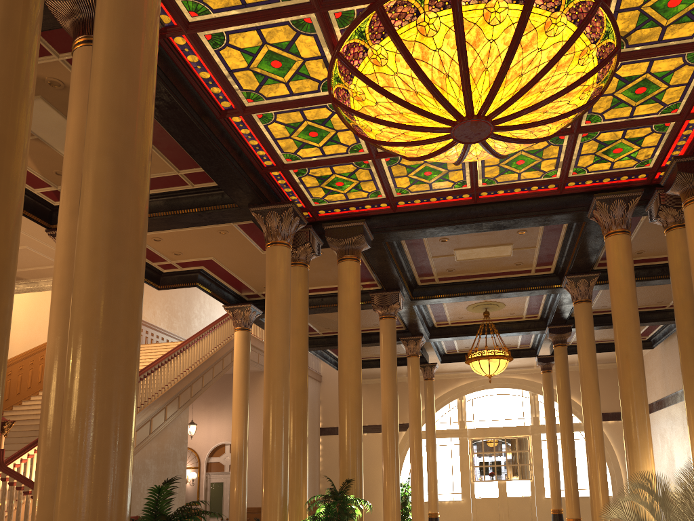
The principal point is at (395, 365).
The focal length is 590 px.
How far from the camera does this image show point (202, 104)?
6367 millimetres

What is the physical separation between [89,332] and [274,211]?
5.56 metres

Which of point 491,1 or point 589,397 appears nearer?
point 491,1

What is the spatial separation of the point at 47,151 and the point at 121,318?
223 inches

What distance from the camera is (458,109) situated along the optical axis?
5.83m

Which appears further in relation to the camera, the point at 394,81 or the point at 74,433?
the point at 394,81

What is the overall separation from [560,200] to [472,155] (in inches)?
104

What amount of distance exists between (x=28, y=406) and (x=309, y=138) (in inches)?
417

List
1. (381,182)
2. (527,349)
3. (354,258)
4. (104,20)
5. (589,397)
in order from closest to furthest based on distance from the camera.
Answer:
1. (104,20)
2. (381,182)
3. (354,258)
4. (589,397)
5. (527,349)

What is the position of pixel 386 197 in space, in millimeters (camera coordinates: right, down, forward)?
(-135, -2489, 8712)

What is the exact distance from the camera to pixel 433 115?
5.92m

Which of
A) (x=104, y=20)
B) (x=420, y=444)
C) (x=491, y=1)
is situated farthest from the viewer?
(x=420, y=444)

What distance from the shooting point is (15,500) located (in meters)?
9.43

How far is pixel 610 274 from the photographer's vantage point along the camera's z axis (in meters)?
8.31

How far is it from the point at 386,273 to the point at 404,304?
2.12 metres

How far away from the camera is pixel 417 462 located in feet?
51.3

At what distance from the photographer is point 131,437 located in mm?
3079

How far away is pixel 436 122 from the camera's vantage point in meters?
6.04

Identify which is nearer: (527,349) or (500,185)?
(500,185)

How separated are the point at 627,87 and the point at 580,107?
644mm

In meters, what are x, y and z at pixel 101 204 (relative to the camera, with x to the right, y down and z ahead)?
(-1.56, -0.86, 3.14)

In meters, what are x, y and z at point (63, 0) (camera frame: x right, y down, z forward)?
(-2.49, -2.71, 4.37)

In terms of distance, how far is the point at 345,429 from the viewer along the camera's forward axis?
27.7ft
